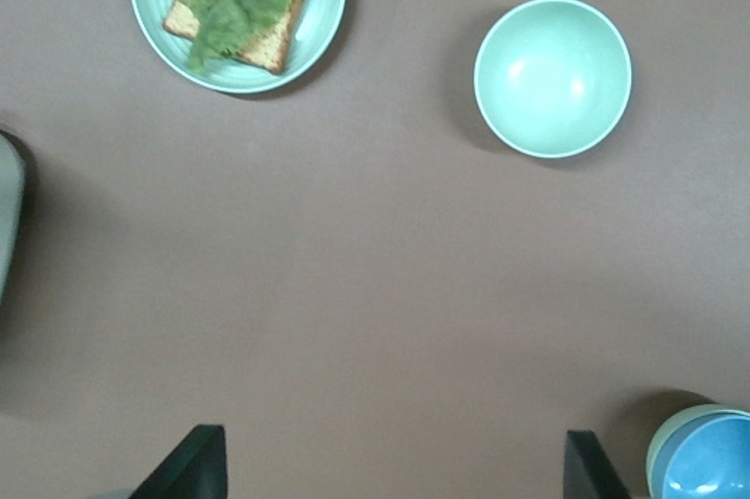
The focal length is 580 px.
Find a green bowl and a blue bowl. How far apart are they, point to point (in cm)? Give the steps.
Green bowl: pixel (551, 70), depth ≈ 53.3 cm
Blue bowl: pixel (722, 467), depth ≈ 57.2 cm
Offset across the image ≈ 42.4 cm
Depth offset = 57.2 - 53.3 = 3.9 cm
Total distance = sqrt(offset across the image^2 + depth offset^2) = sqrt(42.4^2 + 3.9^2) = 42.6 cm
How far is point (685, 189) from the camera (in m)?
0.56
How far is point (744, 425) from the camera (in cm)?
54.8
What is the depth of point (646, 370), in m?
0.58
